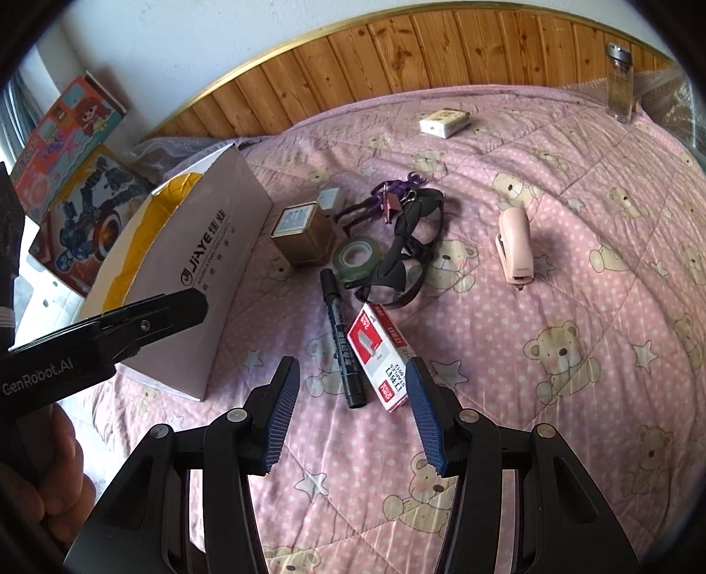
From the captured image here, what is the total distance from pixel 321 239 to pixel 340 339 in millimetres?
112

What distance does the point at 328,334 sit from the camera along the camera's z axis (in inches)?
9.21

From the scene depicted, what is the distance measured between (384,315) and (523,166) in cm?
27.2

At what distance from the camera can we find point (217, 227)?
0.287 meters

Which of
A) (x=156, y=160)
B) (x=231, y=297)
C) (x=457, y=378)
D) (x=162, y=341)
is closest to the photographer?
(x=457, y=378)

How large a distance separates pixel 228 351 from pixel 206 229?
5.45 inches

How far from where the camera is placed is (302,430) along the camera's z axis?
7.54 inches

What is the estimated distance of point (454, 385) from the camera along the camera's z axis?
17.4 cm

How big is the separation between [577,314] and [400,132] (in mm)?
387

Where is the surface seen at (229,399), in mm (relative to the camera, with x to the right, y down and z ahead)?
(-115, 102, 230)

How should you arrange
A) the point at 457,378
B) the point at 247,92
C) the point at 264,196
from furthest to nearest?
the point at 247,92, the point at 264,196, the point at 457,378

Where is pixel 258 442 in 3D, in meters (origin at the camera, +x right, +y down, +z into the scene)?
(-0.027, 0.045, 0.070)

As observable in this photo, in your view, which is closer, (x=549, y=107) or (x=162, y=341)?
(x=162, y=341)

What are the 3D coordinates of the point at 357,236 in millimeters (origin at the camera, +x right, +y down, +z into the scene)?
(9, -61, 291)

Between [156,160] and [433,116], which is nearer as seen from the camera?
[433,116]

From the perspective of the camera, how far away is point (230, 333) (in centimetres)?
27.9

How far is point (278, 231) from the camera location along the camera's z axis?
0.869ft

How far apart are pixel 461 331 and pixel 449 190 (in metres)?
0.171

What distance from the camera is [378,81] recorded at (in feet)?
1.569

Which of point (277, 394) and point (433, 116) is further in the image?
point (433, 116)

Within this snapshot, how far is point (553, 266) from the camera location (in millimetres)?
189

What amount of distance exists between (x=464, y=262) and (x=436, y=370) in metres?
0.100

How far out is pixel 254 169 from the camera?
526 mm
